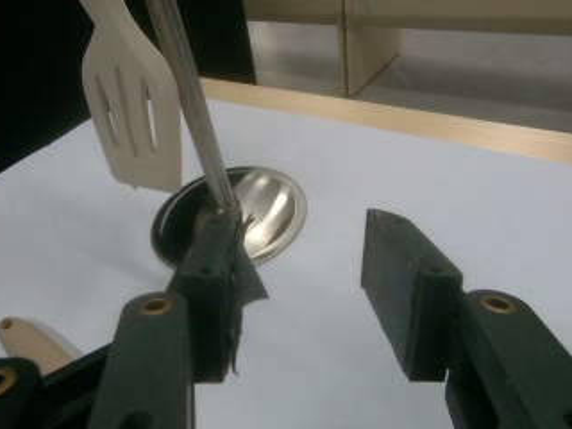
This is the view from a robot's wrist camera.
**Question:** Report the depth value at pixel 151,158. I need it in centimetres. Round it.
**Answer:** 25cm

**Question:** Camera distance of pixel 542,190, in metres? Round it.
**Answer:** 0.33m

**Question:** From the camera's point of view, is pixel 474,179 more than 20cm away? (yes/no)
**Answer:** yes

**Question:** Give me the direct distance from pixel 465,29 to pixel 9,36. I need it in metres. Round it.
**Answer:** 1.36m

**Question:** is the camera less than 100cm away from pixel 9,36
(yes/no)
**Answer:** yes

